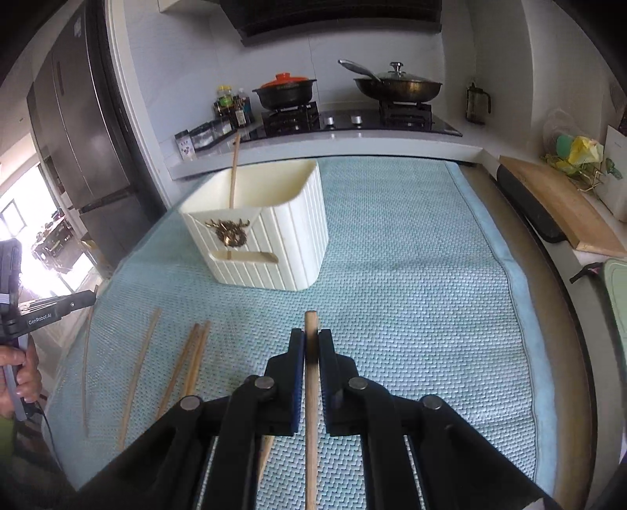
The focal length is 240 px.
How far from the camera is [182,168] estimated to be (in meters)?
0.720

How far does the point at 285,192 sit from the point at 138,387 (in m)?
0.343

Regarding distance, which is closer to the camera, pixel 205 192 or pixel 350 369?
pixel 350 369

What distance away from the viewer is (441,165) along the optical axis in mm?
502

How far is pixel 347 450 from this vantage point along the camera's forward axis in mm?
168

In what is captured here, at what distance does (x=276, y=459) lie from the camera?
169 millimetres

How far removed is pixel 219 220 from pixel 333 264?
16.4cm

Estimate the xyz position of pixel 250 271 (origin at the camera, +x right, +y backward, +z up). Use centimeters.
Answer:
(-7.5, -29.6, 0.0)

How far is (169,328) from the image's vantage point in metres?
0.294

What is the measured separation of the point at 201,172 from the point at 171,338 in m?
0.638

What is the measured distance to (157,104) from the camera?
58.4 centimetres

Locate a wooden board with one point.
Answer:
(560,204)

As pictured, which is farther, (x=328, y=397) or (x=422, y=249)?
(x=422, y=249)

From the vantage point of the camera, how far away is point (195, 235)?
0.897 feet

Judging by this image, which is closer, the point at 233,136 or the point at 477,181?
the point at 477,181

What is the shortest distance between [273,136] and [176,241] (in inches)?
18.42

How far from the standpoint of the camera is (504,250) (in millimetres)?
290

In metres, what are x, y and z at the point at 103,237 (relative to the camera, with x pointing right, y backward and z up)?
(-1.273, -1.069, 0.209)
